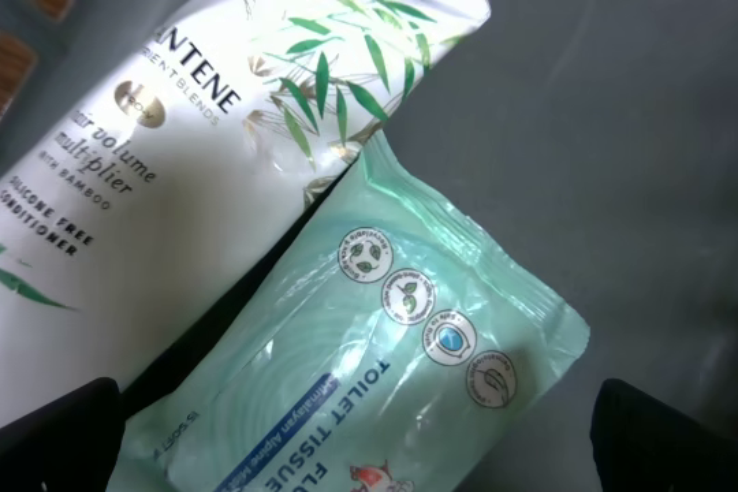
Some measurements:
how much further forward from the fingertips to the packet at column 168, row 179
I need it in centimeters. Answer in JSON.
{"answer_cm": 2.8}
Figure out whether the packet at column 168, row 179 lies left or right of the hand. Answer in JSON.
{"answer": "left"}
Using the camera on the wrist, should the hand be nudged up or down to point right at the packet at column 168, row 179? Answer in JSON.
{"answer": "up"}
